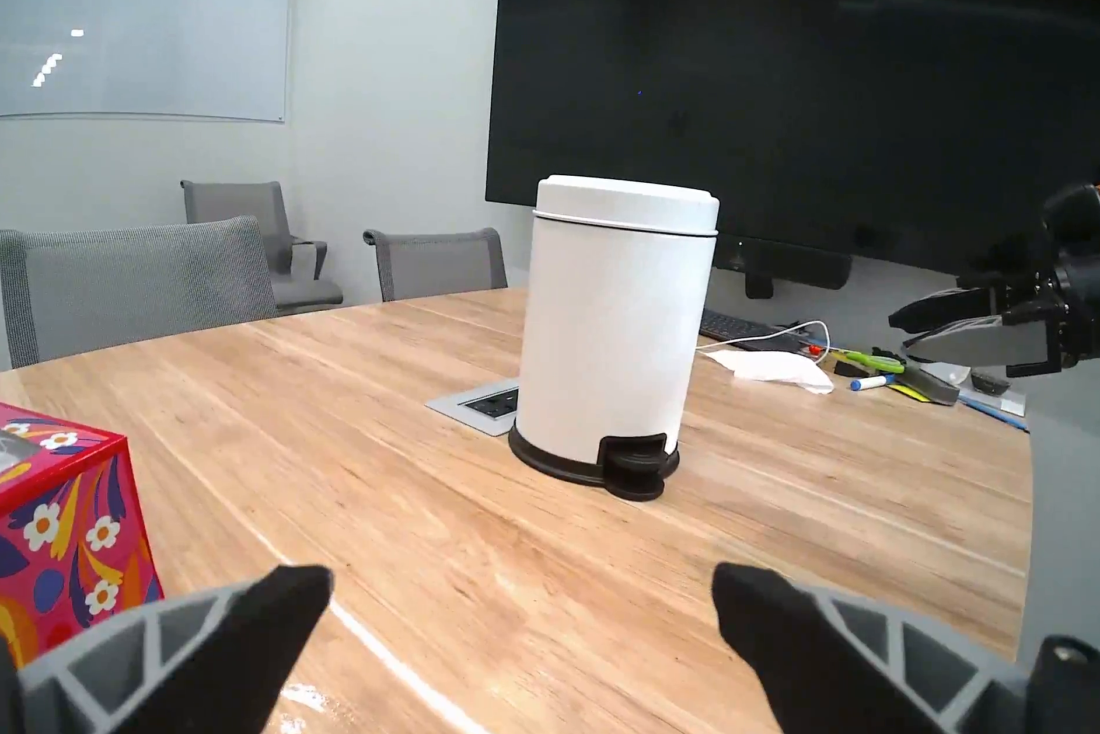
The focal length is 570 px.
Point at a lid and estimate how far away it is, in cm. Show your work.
Pixel: (574, 199)
Edge pixels: (537, 194), (717, 214)
Size in the image = sqrt((717 - 537)^2 + (214 - 194)^2) = 181 px
Actual size: about 15.3 cm
Depth = focal length * actual size / size in the image = 570 * 15.3 / 181 = 48.2 cm
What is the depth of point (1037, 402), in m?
1.01
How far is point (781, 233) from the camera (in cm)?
115.3
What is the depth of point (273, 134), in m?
2.47
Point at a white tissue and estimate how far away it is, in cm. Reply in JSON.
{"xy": [750, 365], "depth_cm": 94.1}
